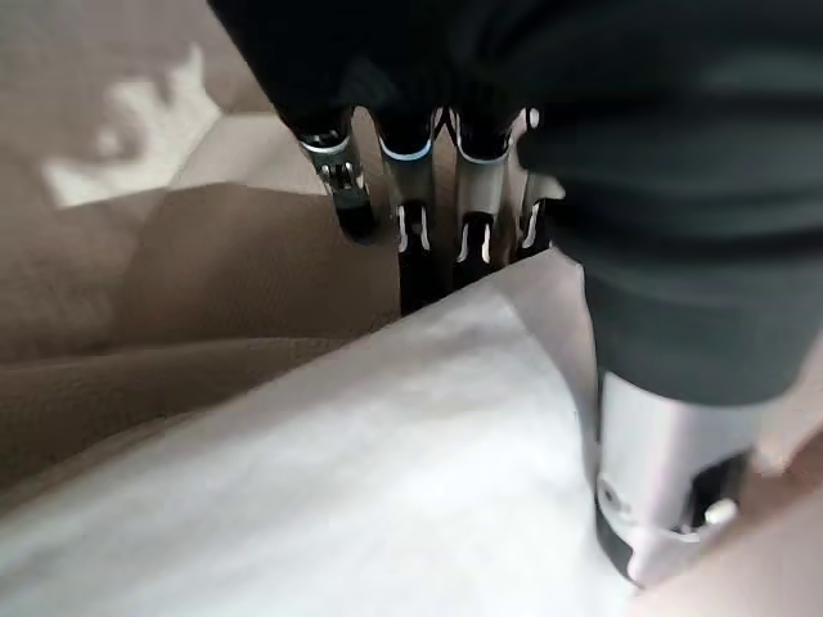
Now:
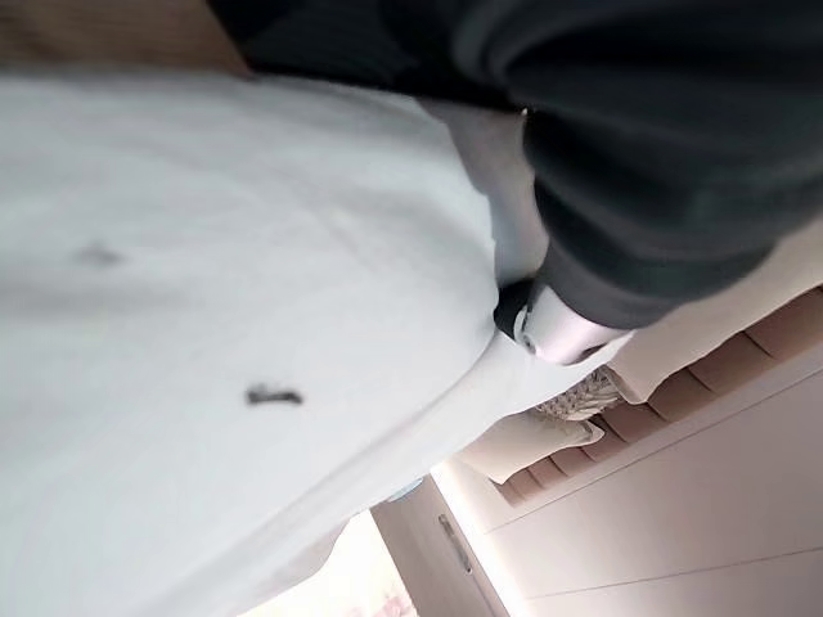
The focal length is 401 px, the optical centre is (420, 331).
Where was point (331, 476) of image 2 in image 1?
out of view
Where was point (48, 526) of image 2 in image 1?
out of view
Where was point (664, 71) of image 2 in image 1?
on the gripper
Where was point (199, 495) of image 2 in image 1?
out of view
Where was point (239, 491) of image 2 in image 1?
out of view
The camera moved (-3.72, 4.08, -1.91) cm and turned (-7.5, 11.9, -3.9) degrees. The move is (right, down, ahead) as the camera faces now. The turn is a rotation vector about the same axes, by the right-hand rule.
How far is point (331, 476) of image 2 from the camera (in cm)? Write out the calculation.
Match in image 1: out of view, so can't triangulate
Depth by eye: about 13.1 cm
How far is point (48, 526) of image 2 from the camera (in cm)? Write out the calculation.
Match in image 1: out of view, so can't triangulate
Depth by eye: about 9.8 cm
